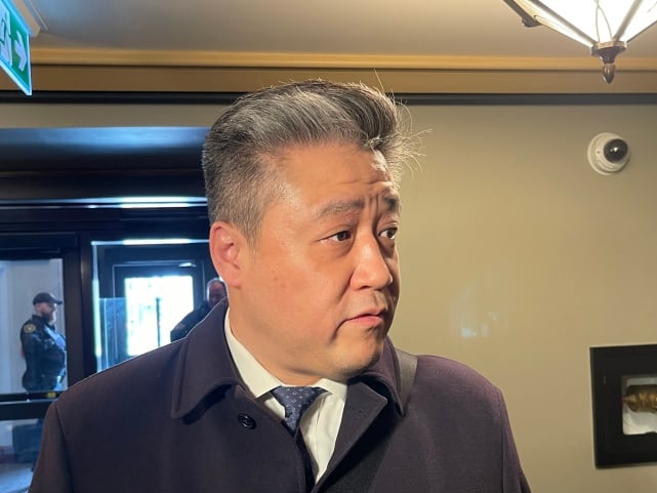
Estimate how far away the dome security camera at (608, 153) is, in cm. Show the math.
Opposite edges: (586, 153), (630, 153)
Actual size ≈ 15.6 cm
Size in pixels = 630 − 586 = 44 px
Focal length ≈ 590 px
Depth = focal length × actual size / size in pixels = 590 × 15.6 / 44 = 209.2 cm
